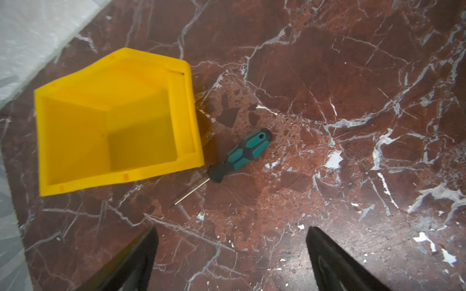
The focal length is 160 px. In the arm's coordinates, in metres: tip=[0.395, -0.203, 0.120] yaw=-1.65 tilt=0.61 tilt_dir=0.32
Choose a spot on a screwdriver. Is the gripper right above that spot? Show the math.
Screwdriver: pixel (251, 147)
Spot straight below the gripper: (256, 196)
Gap right in the image ≈ -0.001 m
Gap up in the image ≈ 0.055 m
Image right, in the arm's axes = (cos(yaw), sin(yaw)) = (cos(-1.65), sin(-1.65)) = (-0.079, -0.997)
Image up, in the arm's axes = (-sin(yaw), cos(yaw)) = (0.997, -0.079)
Move = gap right * image right + gap up * image up = -0.001 * (-0.079, -0.997) + 0.055 * (0.997, -0.079) = (0.055, -0.003) m
Target = tip + move = (0.395, -0.203) + (0.055, -0.003) = (0.450, -0.206) m
Length of the move = sqrt(0.055^2 + (-0.003)^2) = 0.055 m
Lined up (within 0.02 m)? 0.055 >= 0.02, so no
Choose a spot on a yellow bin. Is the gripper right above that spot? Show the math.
Yellow bin: pixel (118, 131)
Spot straight below the gripper: (256, 196)
Gap right in the image ≈ -0.212 m
Gap up in the image ≈ 0.082 m
Image right, in the arm's axes = (cos(yaw), sin(yaw)) = (cos(-1.65), sin(-1.65)) = (-0.079, -0.997)
Image up, in the arm's axes = (-sin(yaw), cos(yaw)) = (0.997, -0.079)
Move = gap right * image right + gap up * image up = -0.212 * (-0.079, -0.997) + 0.082 * (0.997, -0.079) = (0.099, 0.205) m
Target = tip + move = (0.395, -0.203) + (0.099, 0.205) = (0.494, 0.002) m
Length of the move = sqrt(0.099^2 + 0.205^2) = 0.228 m
Lined up (within 0.02 m)? 0.228 >= 0.02, so no
